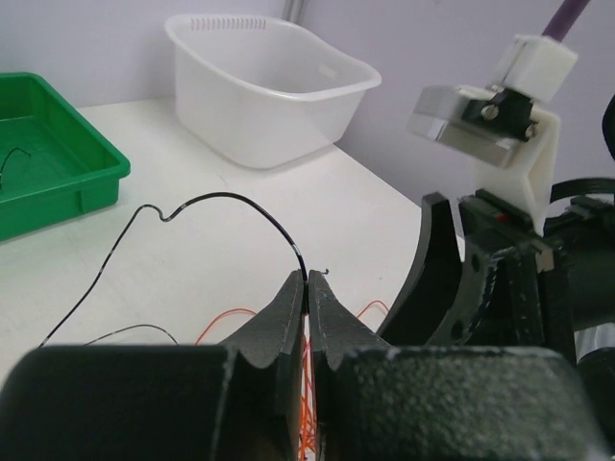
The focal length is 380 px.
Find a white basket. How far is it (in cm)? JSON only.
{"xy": [267, 93], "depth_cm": 50.3}
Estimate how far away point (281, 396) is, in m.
0.05
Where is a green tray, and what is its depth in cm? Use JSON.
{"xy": [56, 187], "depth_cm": 39.5}
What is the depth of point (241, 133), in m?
0.57
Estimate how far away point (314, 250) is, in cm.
52.1
